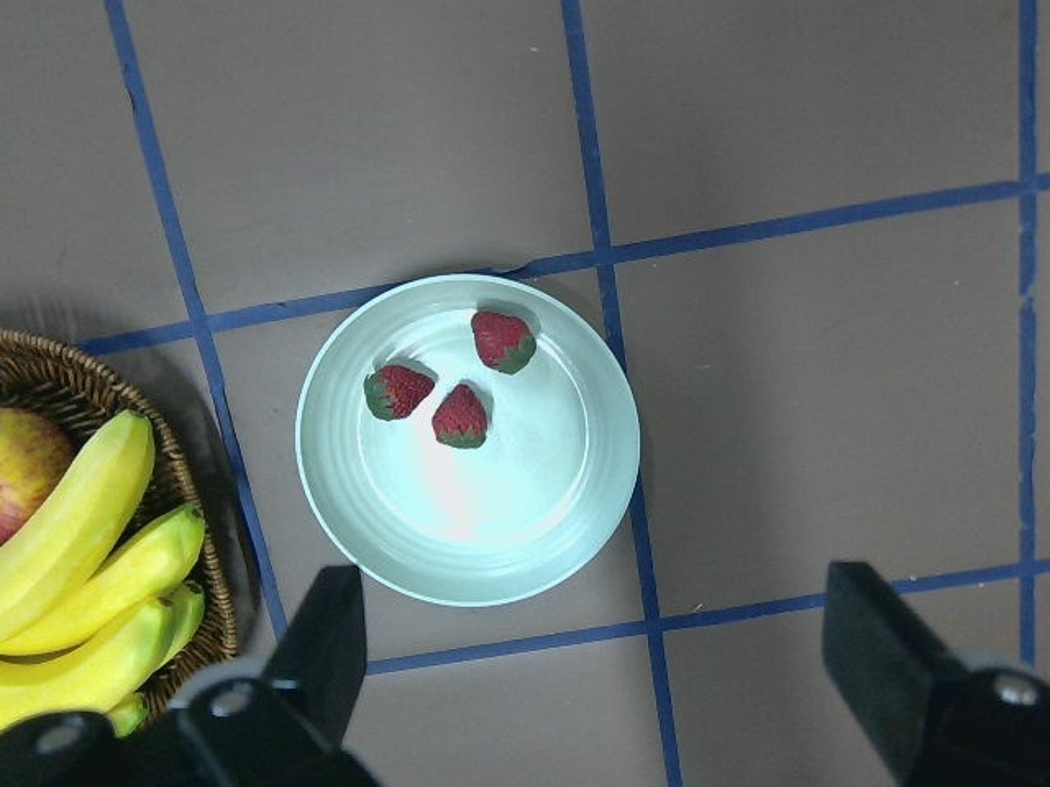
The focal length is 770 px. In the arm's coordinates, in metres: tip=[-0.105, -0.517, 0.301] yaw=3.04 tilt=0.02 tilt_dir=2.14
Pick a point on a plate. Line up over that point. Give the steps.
Plate: pixel (483, 525)
Going straight down, the gripper lands at: (564, 351)
Offset right in the image ≈ -0.050 m
Offset up in the image ≈ -0.109 m
Image right, in the arm's axes = (cos(yaw), sin(yaw)) = (cos(3.04), sin(3.04)) = (-0.995, 0.101)
Image up, in the arm's axes = (-sin(yaw), cos(yaw)) = (-0.101, -0.995)
Move = offset right * image right + offset up * image up = -0.050 * (-0.995, 0.101) + (-0.109) * (-0.101, -0.995) = (0.061, 0.103) m
Goal = tip + move = (-0.105, -0.517) + (0.061, 0.103) = (-0.044, -0.414) m
Distance to move = sqrt(0.061^2 + 0.103^2) = 0.120 m
Already lined up (within 0.02 m)? 0.120 >= 0.02, so no
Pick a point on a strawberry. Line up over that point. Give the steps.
Strawberry: pixel (504, 343)
Going straight down, the gripper lands at: (564, 351)
Offset right in the image ≈ -0.032 m
Offset up in the image ≈ 0.010 m
Image right, in the arm's axes = (cos(yaw), sin(yaw)) = (cos(3.04), sin(3.04)) = (-0.995, 0.101)
Image up, in the arm's axes = (-sin(yaw), cos(yaw)) = (-0.101, -0.995)
Move = offset right * image right + offset up * image up = -0.032 * (-0.995, 0.101) + 0.010 * (-0.101, -0.995) = (0.031, -0.013) m
Goal = tip + move = (-0.105, -0.517) + (0.031, -0.013) = (-0.074, -0.530) m
Distance to move = sqrt(0.031^2 + (-0.013)^2) = 0.034 m
Already lined up (within 0.02 m)? 0.034 >= 0.02, so no
